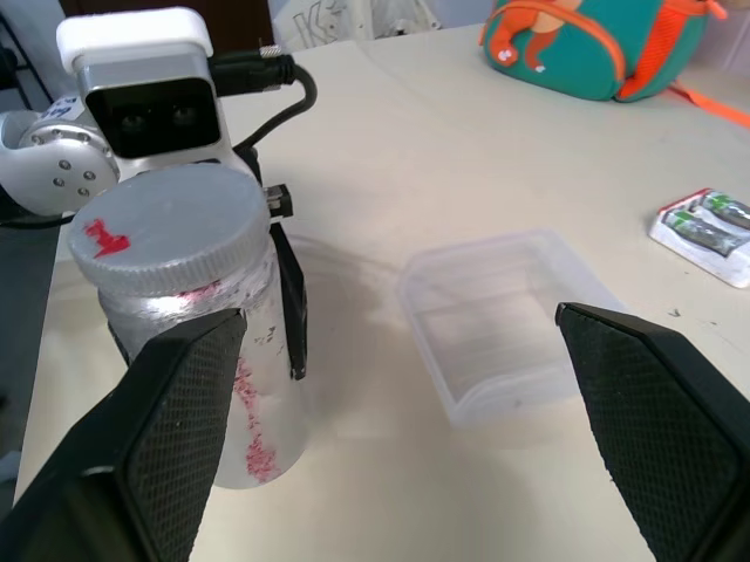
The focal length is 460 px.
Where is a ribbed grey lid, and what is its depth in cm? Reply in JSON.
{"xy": [170, 231], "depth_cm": 11.5}
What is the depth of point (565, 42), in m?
0.511
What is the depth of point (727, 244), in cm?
30.3
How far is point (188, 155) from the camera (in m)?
0.178
